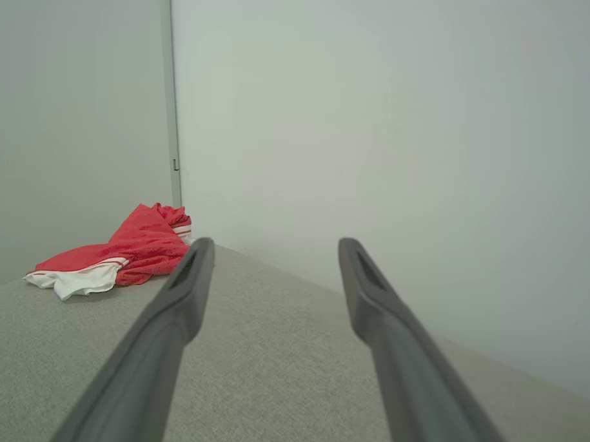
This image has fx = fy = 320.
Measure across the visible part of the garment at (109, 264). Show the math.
Actual size ≈ 25.8 cm
Edge pixels: (59, 295), (189, 218)
Size in pixels = √((189 - 59)² + (295 - 218)²) = 151 px
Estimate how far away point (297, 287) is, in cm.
50.2
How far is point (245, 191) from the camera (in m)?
0.83
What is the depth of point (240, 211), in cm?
86.4
